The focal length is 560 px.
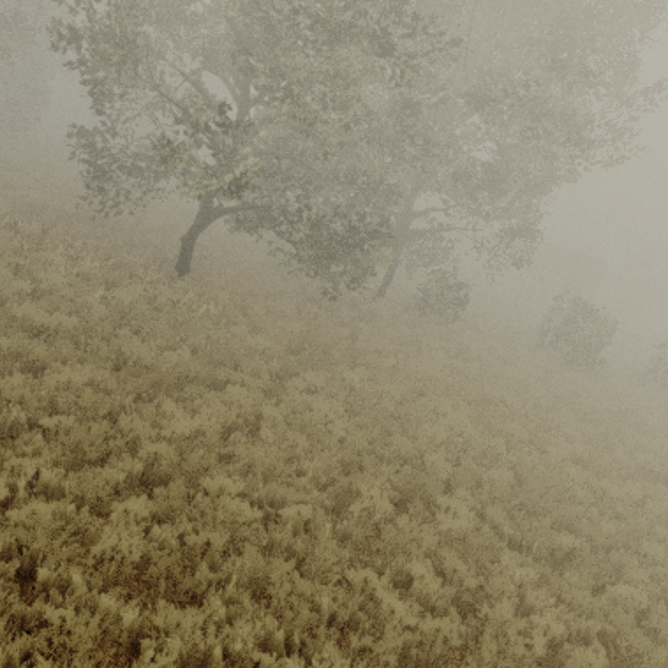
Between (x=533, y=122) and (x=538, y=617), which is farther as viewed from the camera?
(x=533, y=122)

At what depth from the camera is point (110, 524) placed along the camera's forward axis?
254 inches

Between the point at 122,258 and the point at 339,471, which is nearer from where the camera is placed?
the point at 339,471

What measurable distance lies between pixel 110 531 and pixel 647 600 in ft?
23.8

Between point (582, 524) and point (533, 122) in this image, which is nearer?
point (582, 524)

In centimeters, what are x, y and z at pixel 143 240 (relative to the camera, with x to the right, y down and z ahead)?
(-700, -352, 2063)

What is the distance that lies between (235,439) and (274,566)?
10.2 ft

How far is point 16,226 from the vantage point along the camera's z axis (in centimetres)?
1573

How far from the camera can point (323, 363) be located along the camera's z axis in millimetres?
13919

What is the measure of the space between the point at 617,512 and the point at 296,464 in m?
7.03

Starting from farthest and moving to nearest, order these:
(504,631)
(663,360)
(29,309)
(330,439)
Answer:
(663,360), (29,309), (330,439), (504,631)

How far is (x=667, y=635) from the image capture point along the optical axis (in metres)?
8.10

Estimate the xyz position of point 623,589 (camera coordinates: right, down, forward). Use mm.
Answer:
(4076, 3542, 8301)

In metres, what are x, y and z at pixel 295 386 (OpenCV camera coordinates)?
(-0.83, 1.09, 12.48)

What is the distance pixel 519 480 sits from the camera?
12015 millimetres

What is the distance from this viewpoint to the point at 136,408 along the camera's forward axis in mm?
9411

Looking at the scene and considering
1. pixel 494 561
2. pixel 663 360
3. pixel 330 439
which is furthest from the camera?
pixel 663 360

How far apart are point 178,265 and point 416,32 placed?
394 inches

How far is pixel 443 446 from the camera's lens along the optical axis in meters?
11.6
